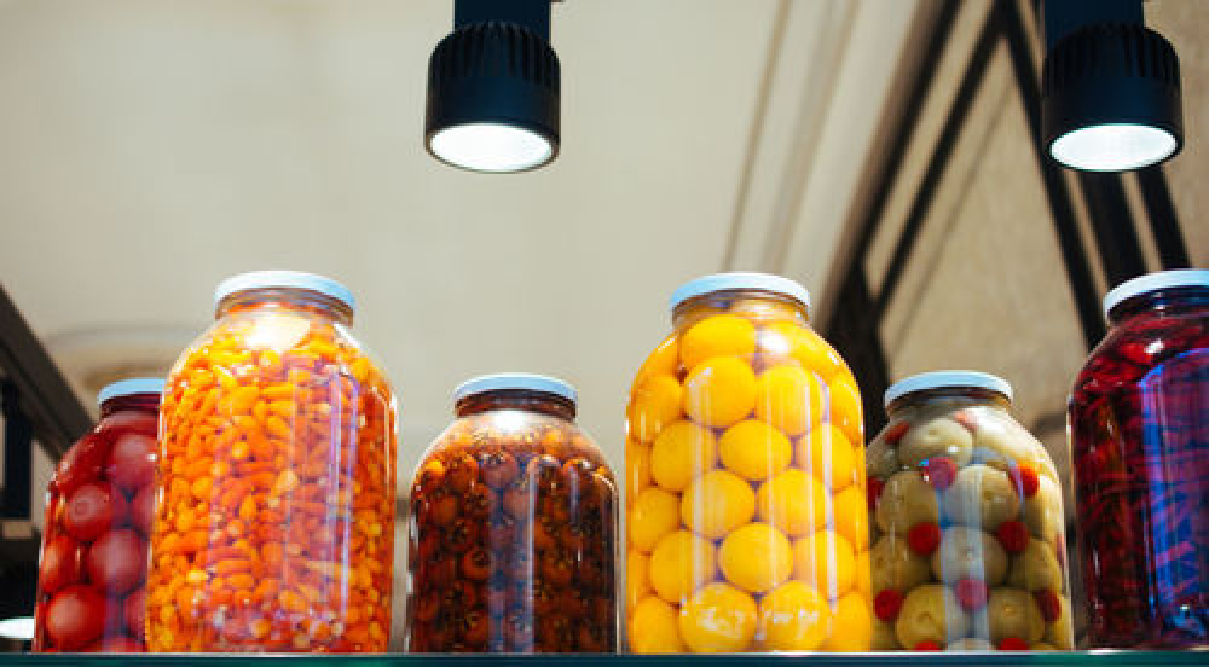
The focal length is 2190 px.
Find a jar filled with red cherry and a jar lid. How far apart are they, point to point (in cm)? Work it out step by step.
Jar filled with red cherry: at (100, 530), depth ~ 149.2 cm
Jar lid: at (738, 286), depth ~ 144.3 cm
Gap across the image ~ 46.3 cm
Depth gap = 149.2 - 144.3 = 4.9 cm
Distance = sqrt(gap across the image**2 + depth gap**2) = sqrt(46.3**2 + 4.9**2) = 46.6 cm
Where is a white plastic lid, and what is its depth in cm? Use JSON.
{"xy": [284, 283], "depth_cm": 147.0}
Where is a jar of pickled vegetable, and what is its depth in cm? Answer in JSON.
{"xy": [274, 479], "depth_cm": 136.5}
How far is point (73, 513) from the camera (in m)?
1.50
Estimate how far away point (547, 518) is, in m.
1.40
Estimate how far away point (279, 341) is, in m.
1.43
